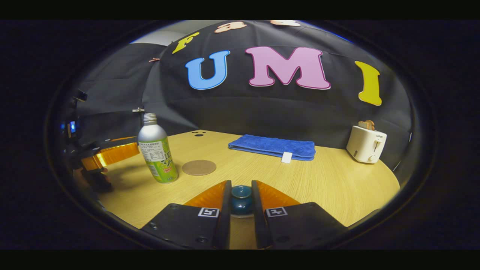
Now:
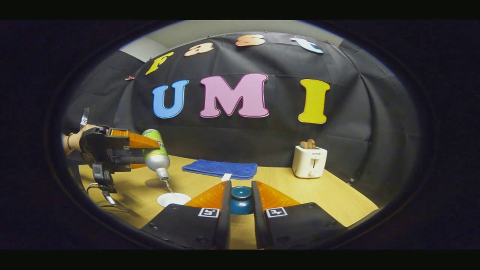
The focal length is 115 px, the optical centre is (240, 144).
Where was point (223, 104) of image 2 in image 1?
[278, 72]
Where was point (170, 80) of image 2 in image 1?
[205, 53]
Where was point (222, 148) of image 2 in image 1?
[277, 122]
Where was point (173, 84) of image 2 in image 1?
[211, 56]
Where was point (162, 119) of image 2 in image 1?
[201, 91]
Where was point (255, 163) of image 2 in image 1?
[311, 141]
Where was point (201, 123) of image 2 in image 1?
[250, 93]
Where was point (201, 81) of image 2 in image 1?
[247, 50]
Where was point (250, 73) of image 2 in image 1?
[302, 47]
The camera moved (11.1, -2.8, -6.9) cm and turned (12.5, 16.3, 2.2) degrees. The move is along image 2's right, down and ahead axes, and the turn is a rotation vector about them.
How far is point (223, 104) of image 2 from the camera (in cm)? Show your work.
In image 1: (278, 72)
Lens distortion: too large to triangulate
Depth by eye ≈ 51.4 cm
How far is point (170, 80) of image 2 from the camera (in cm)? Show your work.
In image 1: (205, 53)
Lens distortion: too large to triangulate
Depth by eye ≈ 50.5 cm
